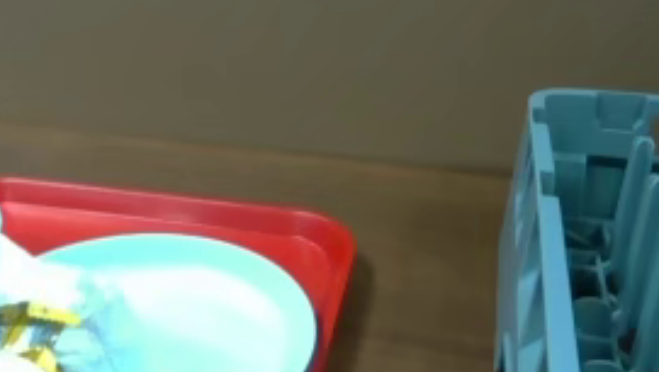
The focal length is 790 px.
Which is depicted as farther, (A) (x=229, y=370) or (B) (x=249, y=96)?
(B) (x=249, y=96)

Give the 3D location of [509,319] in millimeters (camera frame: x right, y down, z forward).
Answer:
(85, 64, 383)

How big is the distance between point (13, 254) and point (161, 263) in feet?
0.422

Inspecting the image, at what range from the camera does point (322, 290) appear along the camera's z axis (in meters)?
0.463

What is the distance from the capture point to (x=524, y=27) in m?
0.569

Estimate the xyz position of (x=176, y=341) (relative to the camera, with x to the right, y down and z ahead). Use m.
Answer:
(-0.081, 0.082, 0.412)

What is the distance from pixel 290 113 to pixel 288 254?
0.548ft

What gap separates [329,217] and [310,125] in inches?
4.29

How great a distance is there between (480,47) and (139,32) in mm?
268

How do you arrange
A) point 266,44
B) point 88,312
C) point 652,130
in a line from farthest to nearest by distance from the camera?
1. point 266,44
2. point 652,130
3. point 88,312

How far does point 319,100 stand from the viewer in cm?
62.5

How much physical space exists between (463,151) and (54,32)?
349 millimetres

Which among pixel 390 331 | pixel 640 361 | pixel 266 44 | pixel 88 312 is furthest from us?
pixel 266 44

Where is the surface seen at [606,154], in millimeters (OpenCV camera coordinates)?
(162, -19, 476)

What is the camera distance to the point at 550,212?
1.141 feet

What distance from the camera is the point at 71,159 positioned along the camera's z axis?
630 mm

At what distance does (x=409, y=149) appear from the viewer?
2.058 ft

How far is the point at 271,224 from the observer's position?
522 mm

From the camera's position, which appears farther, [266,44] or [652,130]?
[266,44]

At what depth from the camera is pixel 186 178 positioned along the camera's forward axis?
603 millimetres

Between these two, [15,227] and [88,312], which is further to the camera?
[15,227]

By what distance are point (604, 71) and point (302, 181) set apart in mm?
230

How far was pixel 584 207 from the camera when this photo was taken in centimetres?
48.8
